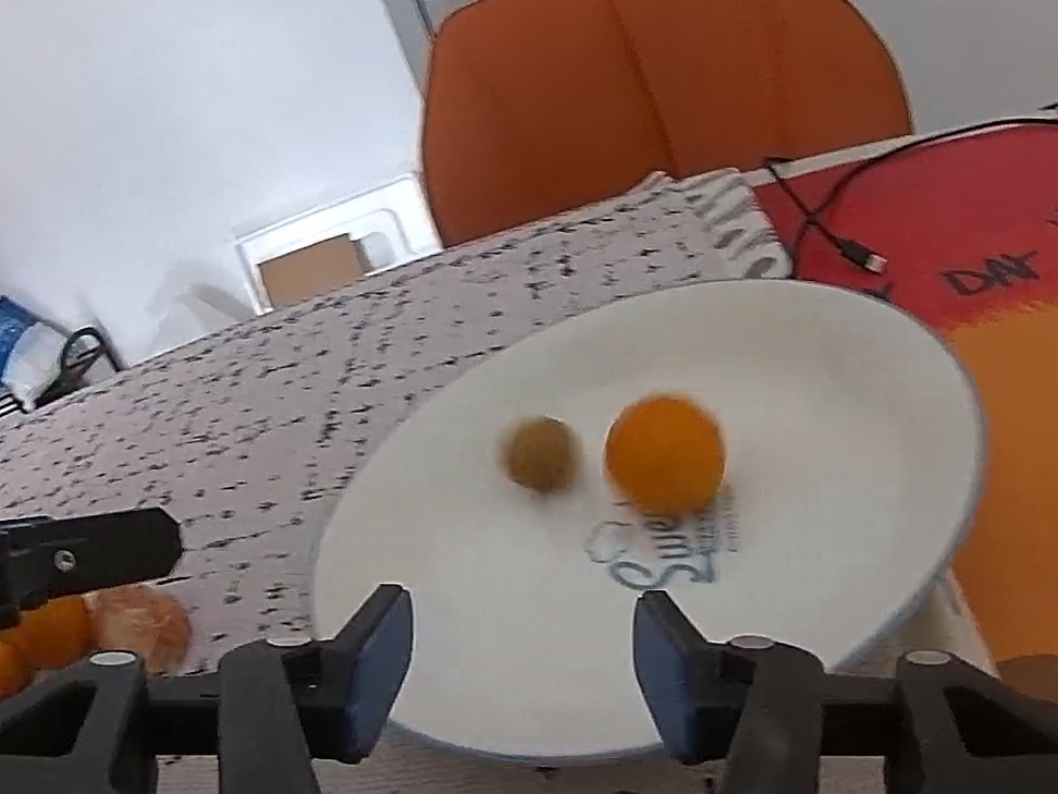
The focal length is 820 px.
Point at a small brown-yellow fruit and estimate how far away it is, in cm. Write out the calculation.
Location: (540, 455)
Edges: (502, 455), (578, 455)
Span in pixels = 578 − 502 = 76 px
True span ≈ 2.7 cm
Depth = focal length × true span / span in pixels = 820 × 2.7 / 76 = 29.1 cm
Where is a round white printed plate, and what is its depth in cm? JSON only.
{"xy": [854, 426], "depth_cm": 24.1}
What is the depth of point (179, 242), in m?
1.812
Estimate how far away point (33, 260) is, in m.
1.823
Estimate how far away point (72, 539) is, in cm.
17.2
